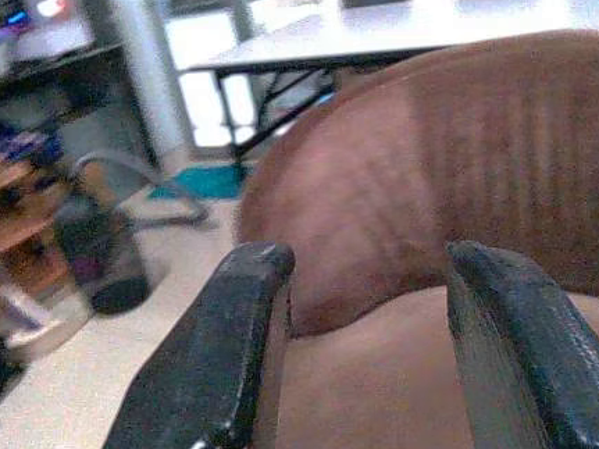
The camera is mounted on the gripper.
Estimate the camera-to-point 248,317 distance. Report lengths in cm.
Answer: roughly 7.1 centimeters
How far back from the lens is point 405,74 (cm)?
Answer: roughly 87.2 centimeters
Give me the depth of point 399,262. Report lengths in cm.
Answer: roughly 87.7 centimeters
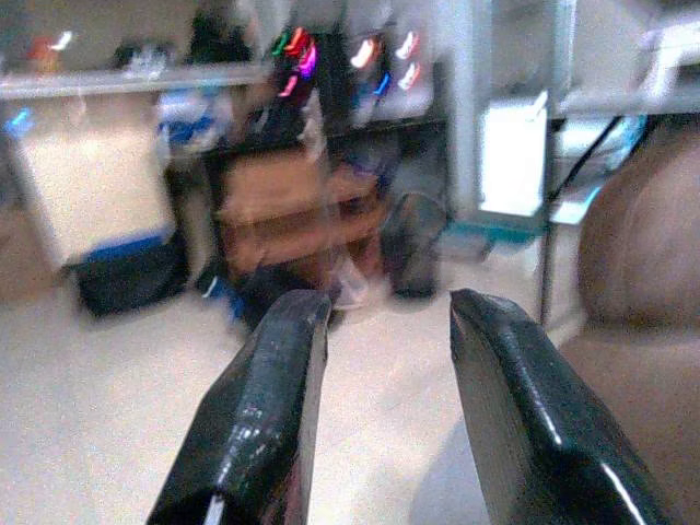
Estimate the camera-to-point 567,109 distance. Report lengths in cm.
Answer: roughly 108.4 centimeters
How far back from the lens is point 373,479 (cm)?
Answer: roughly 92.5 centimeters
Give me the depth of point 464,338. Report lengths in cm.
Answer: roughly 8.8 centimeters
